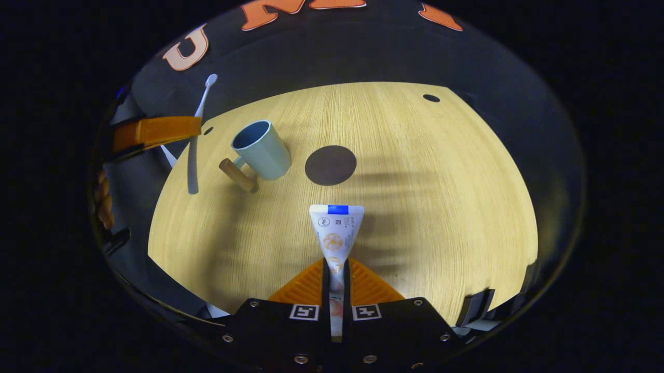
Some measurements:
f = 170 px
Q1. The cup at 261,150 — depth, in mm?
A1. Approximately 218 mm.

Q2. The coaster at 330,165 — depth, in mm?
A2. Approximately 274 mm.

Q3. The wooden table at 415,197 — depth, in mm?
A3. Approximately 218 mm.

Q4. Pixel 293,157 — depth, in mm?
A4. Approximately 303 mm.

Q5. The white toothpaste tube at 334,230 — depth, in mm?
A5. Approximately 133 mm.

